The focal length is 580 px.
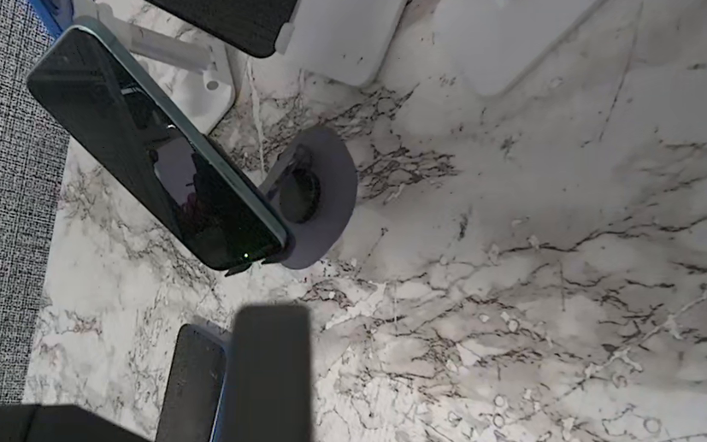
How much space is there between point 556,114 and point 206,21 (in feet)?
0.623

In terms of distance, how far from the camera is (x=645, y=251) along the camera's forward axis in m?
0.239

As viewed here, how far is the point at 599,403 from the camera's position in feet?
0.773

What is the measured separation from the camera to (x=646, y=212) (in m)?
0.241

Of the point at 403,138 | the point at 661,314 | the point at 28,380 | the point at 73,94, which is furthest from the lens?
the point at 28,380

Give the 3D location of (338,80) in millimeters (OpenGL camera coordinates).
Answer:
(-13, 81, -375)

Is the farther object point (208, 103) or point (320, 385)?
point (208, 103)

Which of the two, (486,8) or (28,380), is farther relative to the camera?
(28,380)

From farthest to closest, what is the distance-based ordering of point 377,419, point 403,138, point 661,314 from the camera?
point 403,138 → point 377,419 → point 661,314

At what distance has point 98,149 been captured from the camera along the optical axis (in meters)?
0.299

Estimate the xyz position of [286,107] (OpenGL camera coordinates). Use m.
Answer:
(-0.049, 0.072, -0.404)

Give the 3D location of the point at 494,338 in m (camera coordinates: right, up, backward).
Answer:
(0.063, -0.052, -0.270)

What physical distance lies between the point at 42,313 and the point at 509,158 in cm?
58.4

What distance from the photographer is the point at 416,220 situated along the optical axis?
1.025 ft

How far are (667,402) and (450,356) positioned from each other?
0.300 ft

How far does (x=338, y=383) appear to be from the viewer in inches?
12.78

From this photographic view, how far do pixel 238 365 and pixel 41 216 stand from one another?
0.755 m

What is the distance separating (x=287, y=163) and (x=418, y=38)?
0.364 feet

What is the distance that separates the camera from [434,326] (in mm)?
291

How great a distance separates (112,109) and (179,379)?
0.695 feet

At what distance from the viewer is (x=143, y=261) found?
0.501 m

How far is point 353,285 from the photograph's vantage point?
0.332 metres

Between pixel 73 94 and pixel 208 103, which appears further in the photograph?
pixel 208 103
